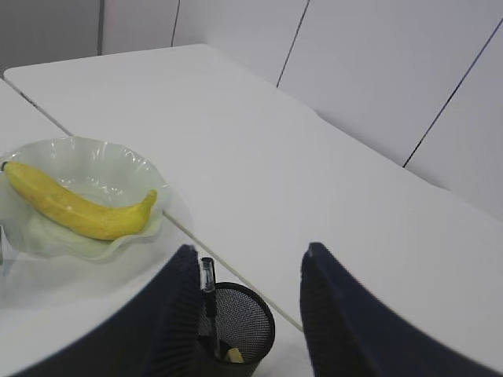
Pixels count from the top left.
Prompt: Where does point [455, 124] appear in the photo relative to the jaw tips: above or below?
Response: Above.

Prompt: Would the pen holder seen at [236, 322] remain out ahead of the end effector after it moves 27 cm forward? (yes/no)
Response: No.

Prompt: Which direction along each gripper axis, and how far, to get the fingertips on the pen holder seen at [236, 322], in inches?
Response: 0.4 in left, 9.3 in down, 8.1 in forward.

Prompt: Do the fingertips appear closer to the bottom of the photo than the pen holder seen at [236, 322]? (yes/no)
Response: No.

